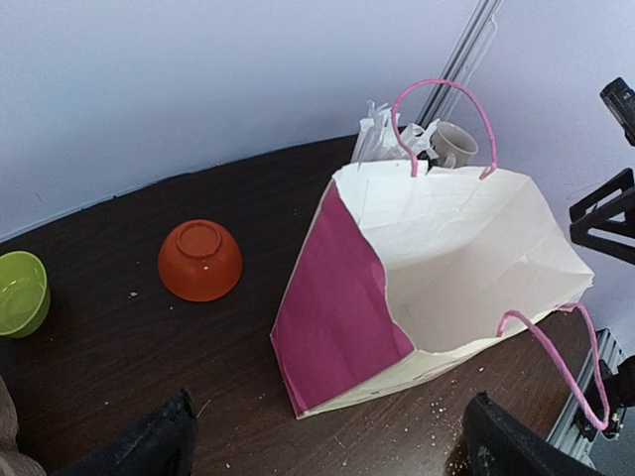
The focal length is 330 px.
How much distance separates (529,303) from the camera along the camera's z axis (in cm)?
26.8

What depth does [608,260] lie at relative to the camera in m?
0.554

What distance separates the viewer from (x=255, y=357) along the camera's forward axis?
0.379 meters

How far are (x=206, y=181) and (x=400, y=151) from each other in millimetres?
324

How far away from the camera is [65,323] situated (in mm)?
321

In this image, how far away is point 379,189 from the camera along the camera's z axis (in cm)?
22.7

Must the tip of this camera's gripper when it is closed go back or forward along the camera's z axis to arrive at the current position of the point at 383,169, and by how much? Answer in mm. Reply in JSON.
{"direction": "forward", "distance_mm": 122}

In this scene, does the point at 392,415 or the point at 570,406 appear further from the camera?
the point at 570,406

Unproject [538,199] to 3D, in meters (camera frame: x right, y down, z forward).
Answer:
(0.194, -0.044, 0.262)

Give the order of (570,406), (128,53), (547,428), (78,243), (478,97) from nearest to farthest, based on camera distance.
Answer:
(128,53), (78,243), (547,428), (570,406), (478,97)

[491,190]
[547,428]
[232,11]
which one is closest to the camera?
[491,190]

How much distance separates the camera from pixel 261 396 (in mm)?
353

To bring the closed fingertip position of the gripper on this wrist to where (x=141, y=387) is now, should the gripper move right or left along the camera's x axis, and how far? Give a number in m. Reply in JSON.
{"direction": "left", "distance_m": 0.211}

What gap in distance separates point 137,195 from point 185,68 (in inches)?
8.17

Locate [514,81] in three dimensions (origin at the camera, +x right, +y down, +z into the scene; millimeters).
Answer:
(435, -384, 625)

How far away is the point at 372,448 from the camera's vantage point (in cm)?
34.8

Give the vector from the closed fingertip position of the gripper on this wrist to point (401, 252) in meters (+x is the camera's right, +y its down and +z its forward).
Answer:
(0.067, -0.048, 0.208)

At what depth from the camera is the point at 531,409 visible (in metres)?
0.431

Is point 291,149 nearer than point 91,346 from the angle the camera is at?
No

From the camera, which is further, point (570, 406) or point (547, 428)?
point (570, 406)

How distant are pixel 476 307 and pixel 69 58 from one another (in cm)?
54.4

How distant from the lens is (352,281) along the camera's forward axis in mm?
185

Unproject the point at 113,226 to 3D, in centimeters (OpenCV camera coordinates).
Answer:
(-31.1, -3.0, 41.8)

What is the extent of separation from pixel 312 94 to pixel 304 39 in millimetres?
120

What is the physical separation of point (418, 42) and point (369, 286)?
64.5 cm

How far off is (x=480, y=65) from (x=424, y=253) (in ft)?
2.105

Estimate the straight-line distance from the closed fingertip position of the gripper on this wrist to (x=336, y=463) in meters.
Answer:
0.305
